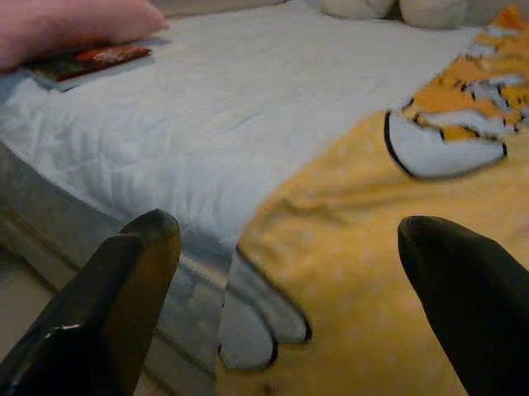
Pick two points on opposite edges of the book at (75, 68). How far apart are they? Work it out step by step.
True span ≈ 21.4 cm
Edge pixels: (34, 79), (151, 50)
Span in pixels = √((151 - 34)² + (79 - 50)²) = 121 px
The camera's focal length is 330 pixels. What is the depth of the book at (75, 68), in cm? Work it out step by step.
Distance from the camera = focal length × true span / span in pixels = 330 × 21.4 / 121 = 58.4 cm
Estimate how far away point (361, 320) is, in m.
0.250
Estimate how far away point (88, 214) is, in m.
0.430
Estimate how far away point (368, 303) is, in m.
0.254
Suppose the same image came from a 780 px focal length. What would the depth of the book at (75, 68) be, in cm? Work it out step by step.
Distance from the camera = focal length × true span / span in pixels = 780 × 21.4 / 121 = 138.0 cm
